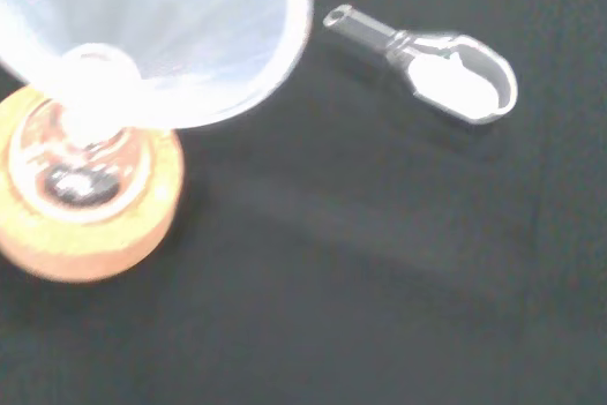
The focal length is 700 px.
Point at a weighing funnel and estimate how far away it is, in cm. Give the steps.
Pixel: (440, 70)
Opposite edges: (333, 10), (515, 104)
Apparent size = √((515 - 333)² + (104 - 10)²) = 205 px
Real size ≈ 11.0 cm
Distance = focal length · real size / apparent size = 700 · 11.0 / 205 = 37.6 cm
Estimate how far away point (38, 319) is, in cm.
28.3
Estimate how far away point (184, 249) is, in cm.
30.9
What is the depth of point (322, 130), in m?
0.351
